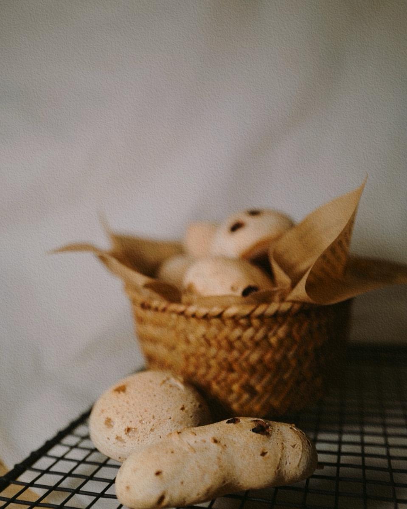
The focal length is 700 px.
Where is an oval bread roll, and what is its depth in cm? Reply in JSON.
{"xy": [144, 412], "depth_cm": 52.6}
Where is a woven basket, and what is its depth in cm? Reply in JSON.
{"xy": [245, 350], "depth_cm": 55.3}
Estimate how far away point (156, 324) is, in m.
0.590
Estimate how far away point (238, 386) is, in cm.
56.1
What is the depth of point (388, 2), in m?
0.741
